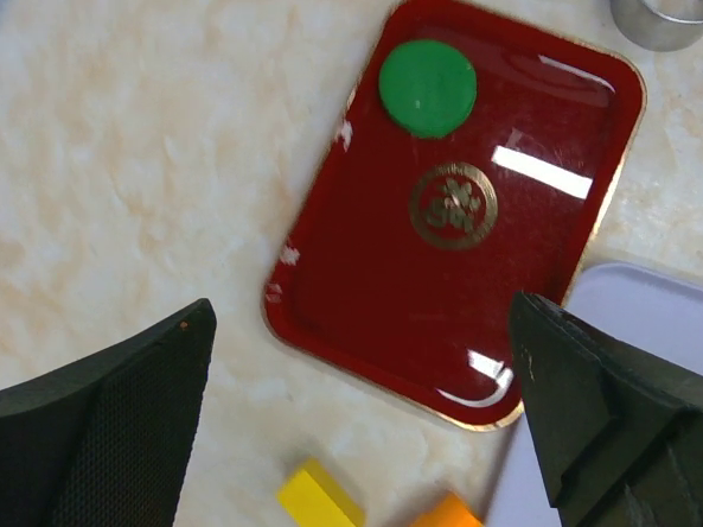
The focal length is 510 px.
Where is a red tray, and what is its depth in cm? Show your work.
Position in the image: (390, 290)
Opposite edges: (378, 384), (526, 25)
Size in the image = √((526 - 378)² + (384 - 25)²) = 388 px
Real size ≈ 24.0 cm
Distance from the camera = focal length × real size / size in the image = 510 × 24.0 / 388 = 31.5 cm
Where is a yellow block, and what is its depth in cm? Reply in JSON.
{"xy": [313, 497], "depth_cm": 29.1}
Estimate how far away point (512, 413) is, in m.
0.295
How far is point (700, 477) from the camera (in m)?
0.068
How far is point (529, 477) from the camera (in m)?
0.303
